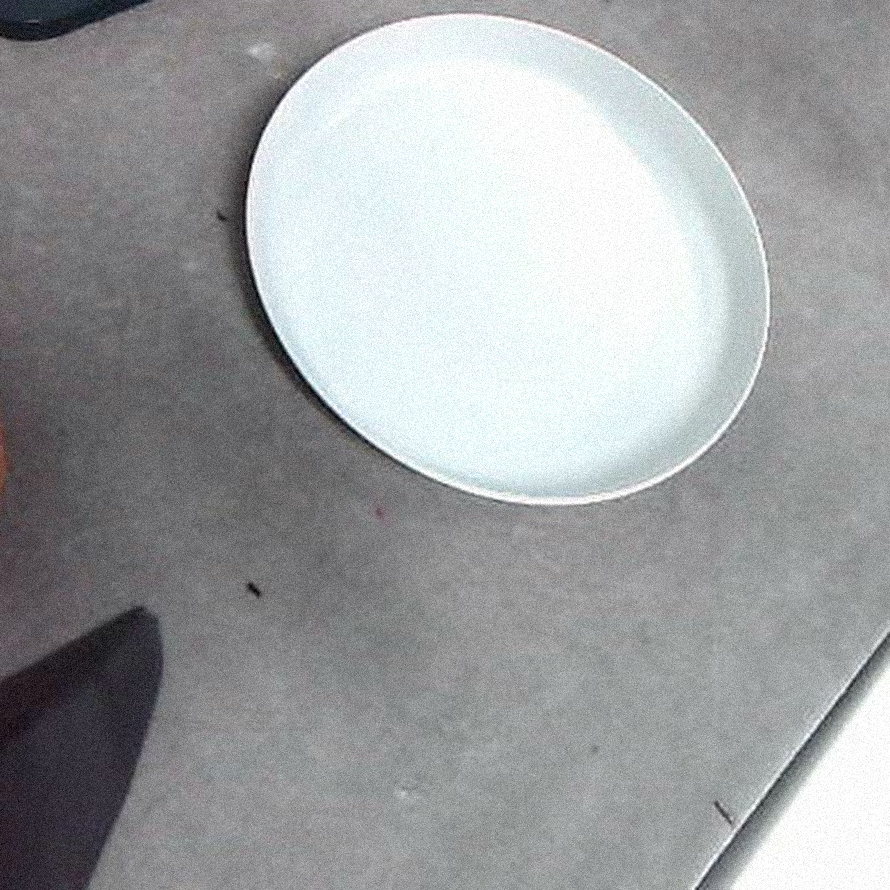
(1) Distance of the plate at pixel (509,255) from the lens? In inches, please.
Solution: 14.5
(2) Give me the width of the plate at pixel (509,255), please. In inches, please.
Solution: 7.4
